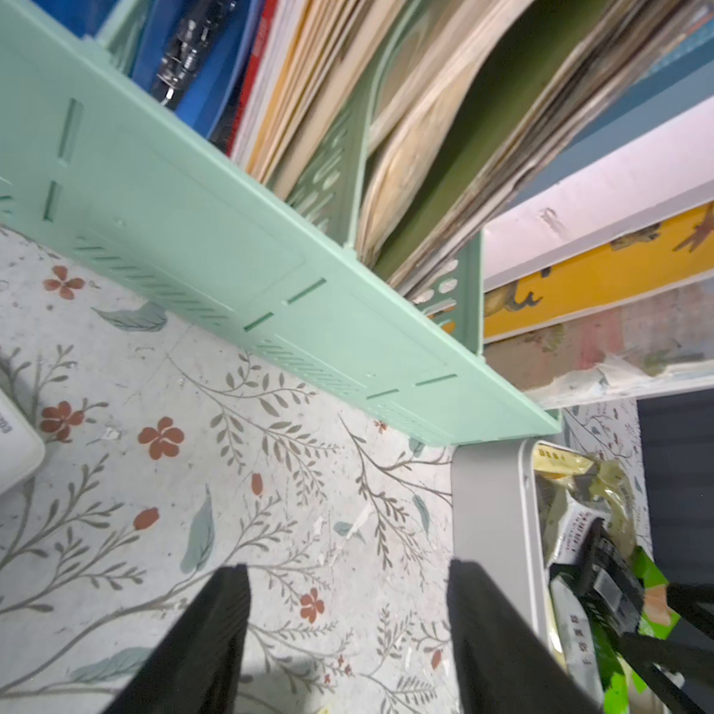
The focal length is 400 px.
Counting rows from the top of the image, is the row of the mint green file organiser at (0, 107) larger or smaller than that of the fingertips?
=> The row number is smaller for the mint green file organiser at (0, 107).
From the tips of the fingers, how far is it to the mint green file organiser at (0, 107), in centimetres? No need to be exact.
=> Around 14 centimetres, I'd say.
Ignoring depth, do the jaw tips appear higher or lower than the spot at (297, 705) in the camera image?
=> In the camera image, the jaw tips appear higher than the spot at (297, 705).
